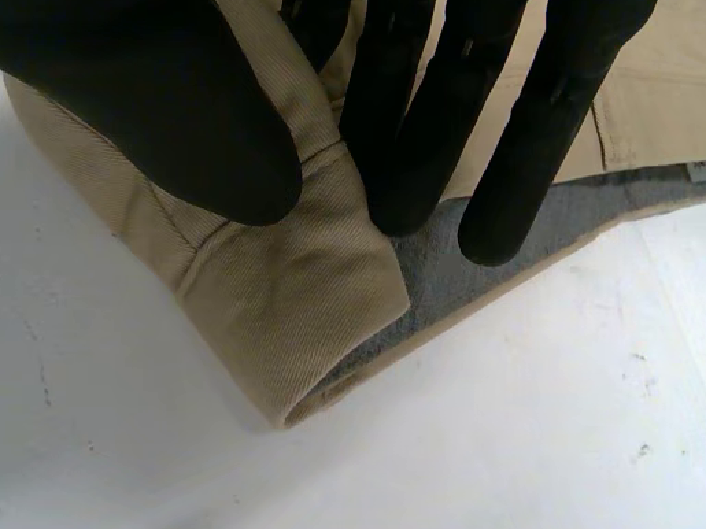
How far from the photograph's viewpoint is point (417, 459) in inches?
6.27

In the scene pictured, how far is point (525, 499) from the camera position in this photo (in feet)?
0.574

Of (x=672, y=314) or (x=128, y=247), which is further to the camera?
(x=672, y=314)

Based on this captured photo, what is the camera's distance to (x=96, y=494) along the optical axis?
0.118 m

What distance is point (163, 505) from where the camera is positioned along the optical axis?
4.89 inches

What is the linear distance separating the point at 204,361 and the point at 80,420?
0.031m

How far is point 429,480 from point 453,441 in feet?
0.045

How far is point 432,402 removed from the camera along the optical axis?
166 millimetres

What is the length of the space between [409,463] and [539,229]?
101 millimetres

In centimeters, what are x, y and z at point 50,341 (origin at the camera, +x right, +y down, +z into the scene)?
(-6.9, 1.8, 12.0)

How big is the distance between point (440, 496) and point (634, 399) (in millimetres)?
97

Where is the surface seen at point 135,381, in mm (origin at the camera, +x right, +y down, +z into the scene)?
(-52, 28, 127)

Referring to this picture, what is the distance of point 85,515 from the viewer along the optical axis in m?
0.117

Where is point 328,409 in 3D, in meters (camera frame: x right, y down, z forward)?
(-0.007, 0.039, 0.149)

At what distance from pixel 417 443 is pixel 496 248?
0.222 feet

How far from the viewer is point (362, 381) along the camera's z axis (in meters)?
0.155

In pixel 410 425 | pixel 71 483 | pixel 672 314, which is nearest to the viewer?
pixel 71 483

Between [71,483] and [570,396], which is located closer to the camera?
[71,483]

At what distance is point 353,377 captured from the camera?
15.3 centimetres

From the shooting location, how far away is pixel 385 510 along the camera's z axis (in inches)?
5.94

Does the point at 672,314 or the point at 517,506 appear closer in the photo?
the point at 517,506

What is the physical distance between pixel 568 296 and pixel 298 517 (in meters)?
0.127

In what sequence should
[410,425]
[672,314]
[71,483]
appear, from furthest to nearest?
[672,314] → [410,425] → [71,483]
